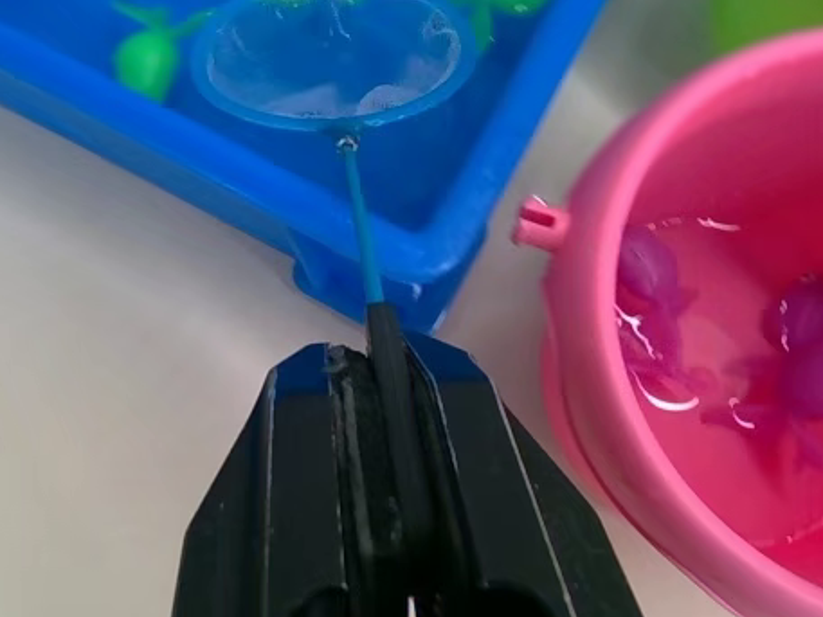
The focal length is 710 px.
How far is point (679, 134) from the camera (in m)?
0.141
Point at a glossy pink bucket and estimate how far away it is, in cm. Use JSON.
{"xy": [764, 599], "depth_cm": 11.3}
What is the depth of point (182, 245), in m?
0.230
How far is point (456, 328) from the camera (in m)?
0.218
